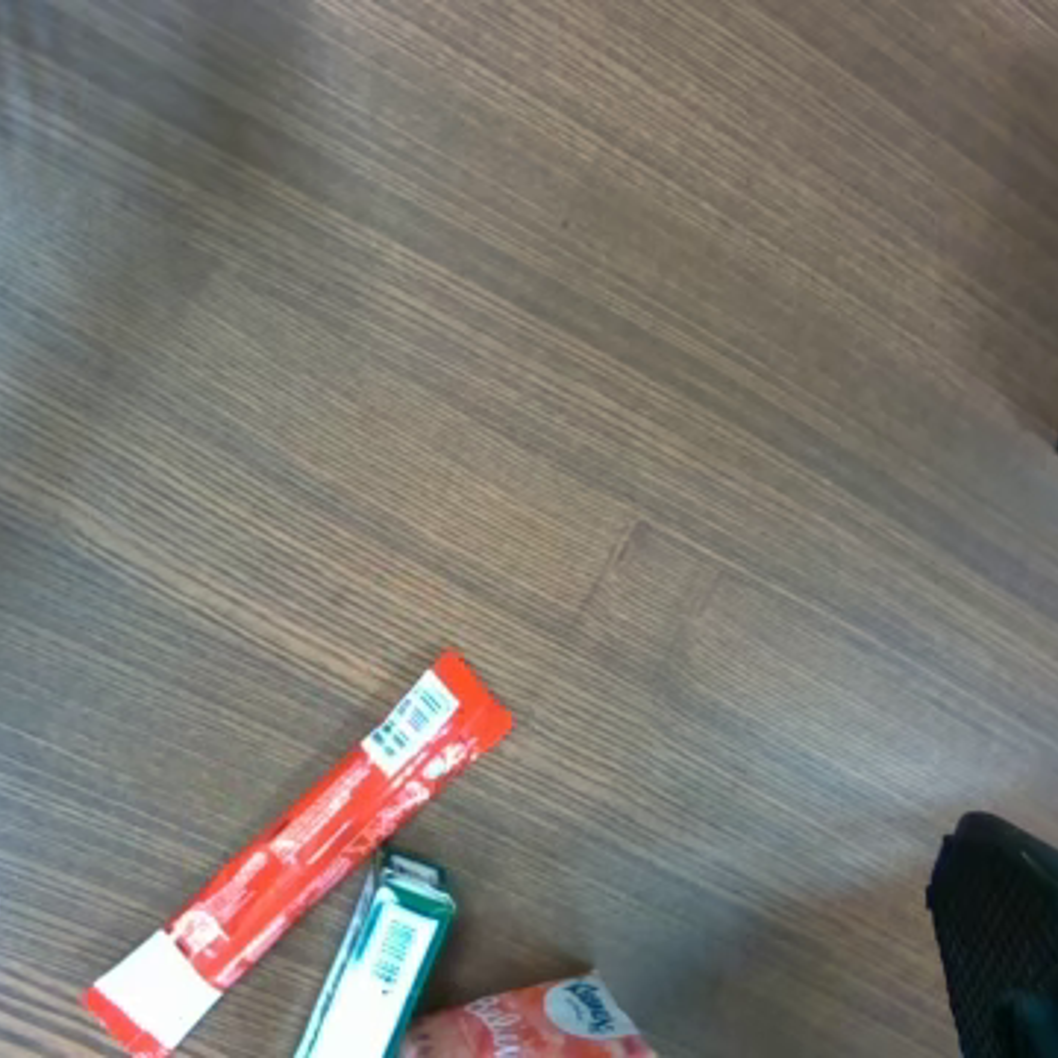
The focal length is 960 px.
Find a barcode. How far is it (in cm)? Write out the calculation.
Location: (427, 703)
Edges: (376, 763), (443, 688)
Size in the image = √((443 − 376)² + (763 − 688)²) = 101 px
Actual size ≈ 3.2 cm
Depth = focal length × actual size / size in the image = 960 × 3.2 / 101 = 30.4 cm
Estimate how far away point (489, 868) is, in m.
0.323
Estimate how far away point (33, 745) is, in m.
0.292
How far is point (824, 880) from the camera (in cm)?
35.0
